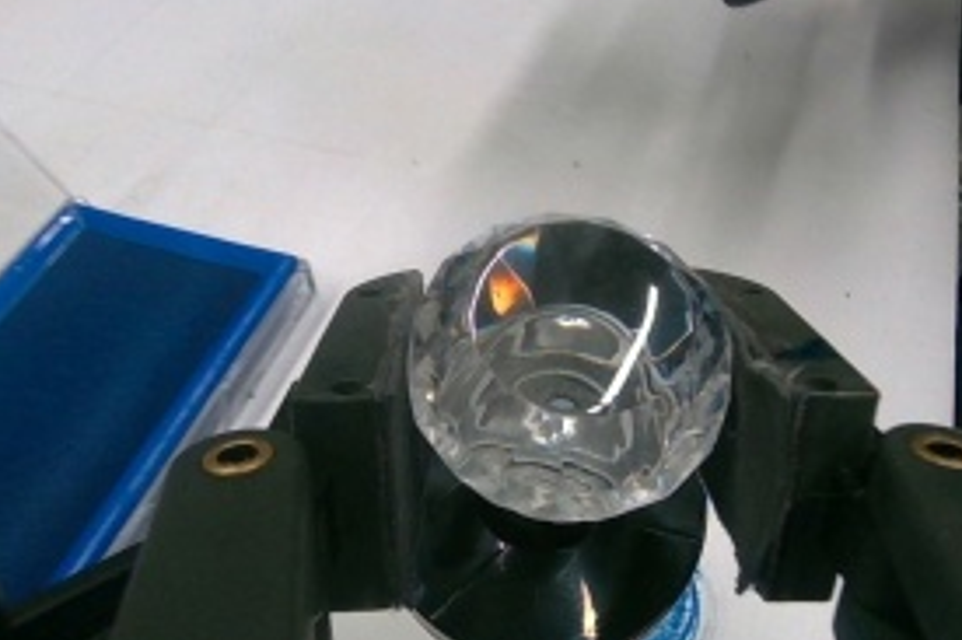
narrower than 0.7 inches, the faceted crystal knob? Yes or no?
no
